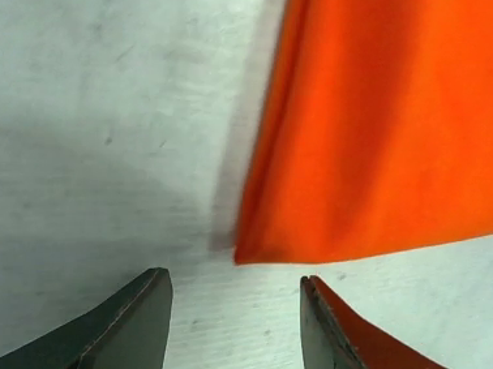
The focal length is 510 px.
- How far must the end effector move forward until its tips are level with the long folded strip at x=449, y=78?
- ~0.074 m.
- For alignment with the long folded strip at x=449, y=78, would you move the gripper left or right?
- Right.
